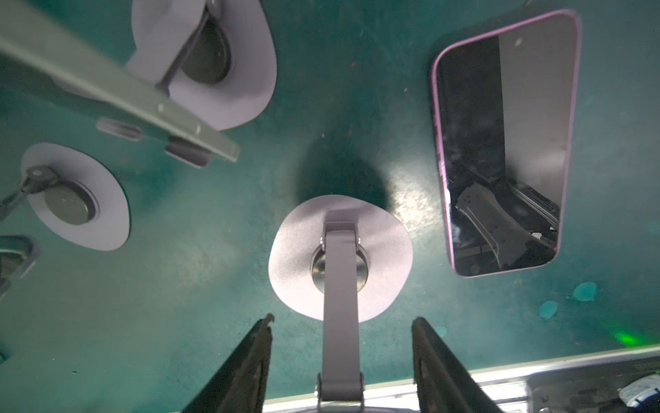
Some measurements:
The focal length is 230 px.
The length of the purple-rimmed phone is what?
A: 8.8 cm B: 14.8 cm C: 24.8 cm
B
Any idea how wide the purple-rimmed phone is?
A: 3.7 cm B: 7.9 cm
B
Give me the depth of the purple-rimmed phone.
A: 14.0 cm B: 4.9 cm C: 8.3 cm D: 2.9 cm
A
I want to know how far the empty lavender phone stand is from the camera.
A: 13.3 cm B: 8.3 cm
A
